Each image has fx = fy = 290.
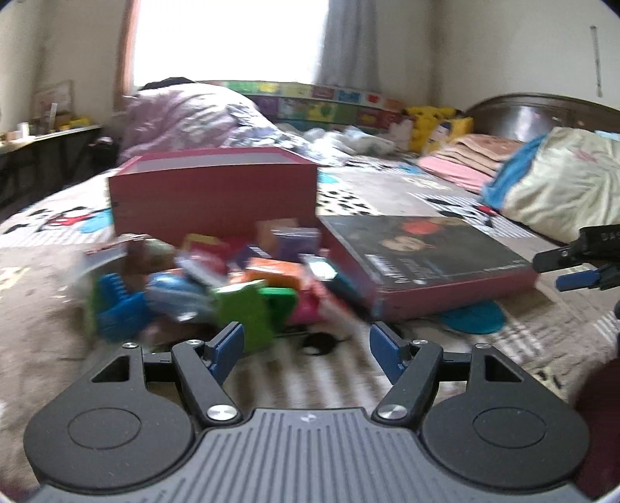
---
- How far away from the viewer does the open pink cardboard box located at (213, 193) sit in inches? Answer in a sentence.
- The depth at the open pink cardboard box located at (213, 193) is 12.8 in.
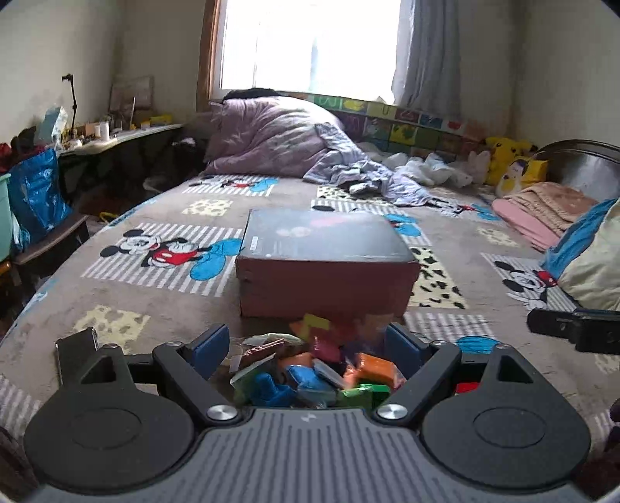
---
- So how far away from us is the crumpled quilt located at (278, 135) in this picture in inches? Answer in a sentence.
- The z-distance from the camera to the crumpled quilt located at (278, 135) is 49.3 in.
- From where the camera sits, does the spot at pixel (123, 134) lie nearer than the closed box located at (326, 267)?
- No.
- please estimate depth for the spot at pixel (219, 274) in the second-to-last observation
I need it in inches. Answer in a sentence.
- The spot at pixel (219, 274) in the second-to-last observation lies at roughly 9.4 in from the camera.
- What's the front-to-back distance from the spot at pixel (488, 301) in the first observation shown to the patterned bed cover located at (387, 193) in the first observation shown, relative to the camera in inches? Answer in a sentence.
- The additional distance from the camera to the patterned bed cover located at (387, 193) in the first observation shown, beyond the spot at pixel (488, 301) in the first observation shown, is 16.0 in.
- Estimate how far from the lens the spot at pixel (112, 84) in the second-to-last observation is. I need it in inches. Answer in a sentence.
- From the lens, the spot at pixel (112, 84) in the second-to-last observation is about 51.1 in away.
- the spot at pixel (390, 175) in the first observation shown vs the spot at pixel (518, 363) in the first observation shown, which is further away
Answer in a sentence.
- Depth comparison of the spot at pixel (390, 175) in the first observation shown and the spot at pixel (518, 363) in the first observation shown: the farther is the spot at pixel (390, 175) in the first observation shown.
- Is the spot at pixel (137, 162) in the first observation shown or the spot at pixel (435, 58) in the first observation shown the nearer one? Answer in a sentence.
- Looking at the spot at pixel (137, 162) in the first observation shown and the spot at pixel (435, 58) in the first observation shown, what sits nearer the lens is the spot at pixel (137, 162) in the first observation shown.
